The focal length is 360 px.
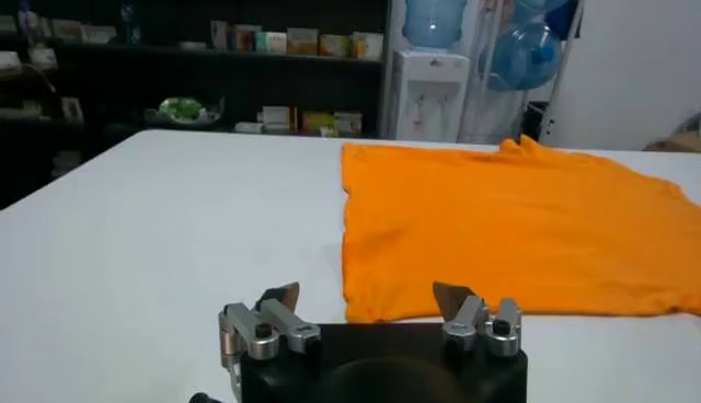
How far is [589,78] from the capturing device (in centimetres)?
195.2

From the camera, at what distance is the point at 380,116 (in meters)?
1.942

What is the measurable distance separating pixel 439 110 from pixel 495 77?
11.90 inches

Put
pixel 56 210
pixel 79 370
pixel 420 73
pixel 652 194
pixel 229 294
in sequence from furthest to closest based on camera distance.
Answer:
1. pixel 420 73
2. pixel 652 194
3. pixel 56 210
4. pixel 229 294
5. pixel 79 370

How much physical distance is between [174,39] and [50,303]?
1910 millimetres

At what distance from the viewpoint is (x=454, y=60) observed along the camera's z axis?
5.064 ft

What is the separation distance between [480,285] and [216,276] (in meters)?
0.256

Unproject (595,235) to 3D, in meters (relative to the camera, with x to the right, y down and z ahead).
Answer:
(0.297, 0.038, 0.438)

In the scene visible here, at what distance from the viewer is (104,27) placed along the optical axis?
5.562 feet

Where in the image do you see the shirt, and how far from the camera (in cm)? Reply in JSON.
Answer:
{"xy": [515, 231], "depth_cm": 44.0}

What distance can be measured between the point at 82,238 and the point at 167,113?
152.6cm

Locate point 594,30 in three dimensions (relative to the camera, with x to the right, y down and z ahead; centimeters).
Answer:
(124.1, -90.2, 183.8)

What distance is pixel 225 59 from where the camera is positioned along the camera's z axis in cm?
186.0

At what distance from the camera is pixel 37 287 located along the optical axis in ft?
1.067

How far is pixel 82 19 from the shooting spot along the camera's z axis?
177.9 centimetres

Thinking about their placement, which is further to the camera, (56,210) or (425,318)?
(56,210)

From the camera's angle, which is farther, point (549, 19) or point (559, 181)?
point (549, 19)

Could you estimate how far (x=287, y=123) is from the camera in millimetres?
1905
